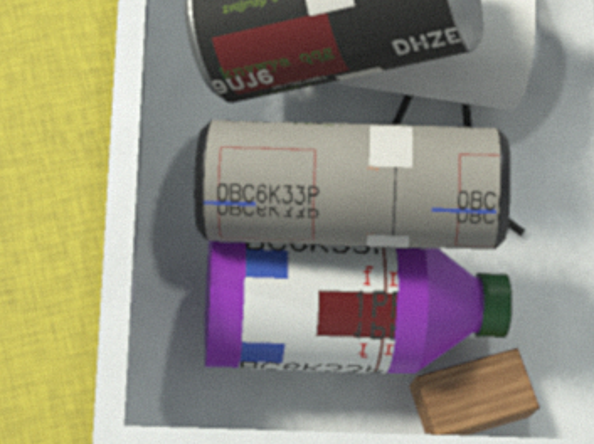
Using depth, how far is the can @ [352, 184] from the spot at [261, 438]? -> approx. 116mm
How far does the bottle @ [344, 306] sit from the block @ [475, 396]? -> approx. 83mm
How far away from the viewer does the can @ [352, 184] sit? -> approx. 620mm
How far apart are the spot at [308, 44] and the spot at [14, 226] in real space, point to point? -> approx. 184mm
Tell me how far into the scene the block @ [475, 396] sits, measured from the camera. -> approx. 686mm
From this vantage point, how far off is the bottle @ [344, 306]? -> approx. 651mm
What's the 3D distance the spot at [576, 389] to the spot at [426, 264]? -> approx. 112mm
